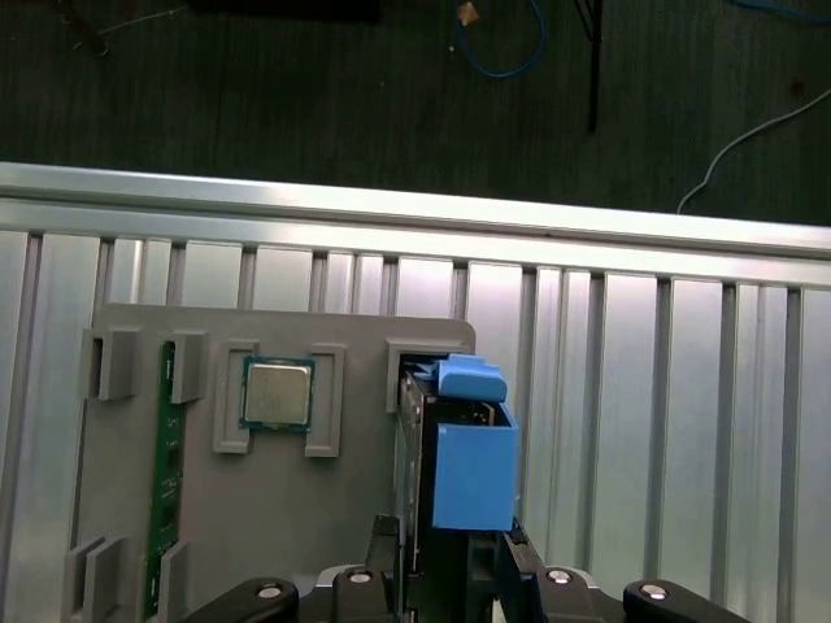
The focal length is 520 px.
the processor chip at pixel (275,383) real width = 1.4 in
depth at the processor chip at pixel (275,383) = 10.3 in
